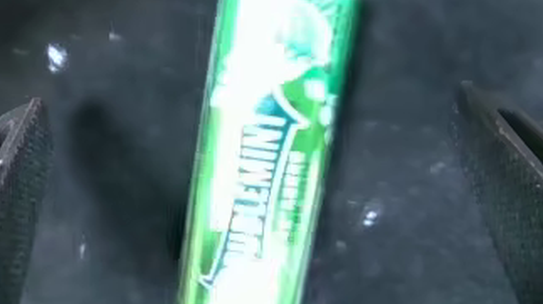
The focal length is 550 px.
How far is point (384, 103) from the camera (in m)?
0.135
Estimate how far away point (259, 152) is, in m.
0.120
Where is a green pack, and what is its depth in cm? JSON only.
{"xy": [273, 148], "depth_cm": 12.0}
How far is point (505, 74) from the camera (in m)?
0.133
